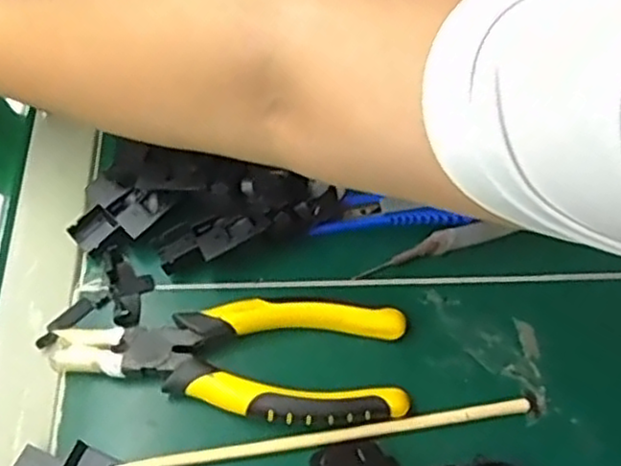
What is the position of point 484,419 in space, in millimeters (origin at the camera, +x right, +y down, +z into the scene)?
(79, 86, 339)

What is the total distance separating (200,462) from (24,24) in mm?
218

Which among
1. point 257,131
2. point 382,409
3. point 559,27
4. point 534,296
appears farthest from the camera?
point 534,296

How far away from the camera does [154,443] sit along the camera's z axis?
1.090ft

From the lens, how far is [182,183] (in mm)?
351

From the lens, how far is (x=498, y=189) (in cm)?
23.8

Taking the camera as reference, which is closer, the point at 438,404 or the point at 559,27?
the point at 559,27

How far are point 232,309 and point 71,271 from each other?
94 mm

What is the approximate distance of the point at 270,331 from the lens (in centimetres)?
35.6

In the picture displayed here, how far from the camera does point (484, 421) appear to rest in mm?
339

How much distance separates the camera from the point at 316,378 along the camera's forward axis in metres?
0.35

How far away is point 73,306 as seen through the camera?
0.36 m

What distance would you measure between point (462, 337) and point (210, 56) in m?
0.19

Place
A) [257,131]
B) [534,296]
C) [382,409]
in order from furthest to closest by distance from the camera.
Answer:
[534,296], [382,409], [257,131]

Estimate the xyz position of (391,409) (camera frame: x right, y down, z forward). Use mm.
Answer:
(36, 80, 331)

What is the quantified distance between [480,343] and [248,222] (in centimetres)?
12.9

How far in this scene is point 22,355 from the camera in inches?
13.87

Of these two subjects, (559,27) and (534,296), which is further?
(534,296)

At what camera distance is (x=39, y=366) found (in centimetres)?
34.8

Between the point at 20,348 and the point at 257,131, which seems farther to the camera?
the point at 20,348

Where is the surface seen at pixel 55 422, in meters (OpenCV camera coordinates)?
(-0.122, 0.090, 0.334)

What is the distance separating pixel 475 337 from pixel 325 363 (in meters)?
0.08
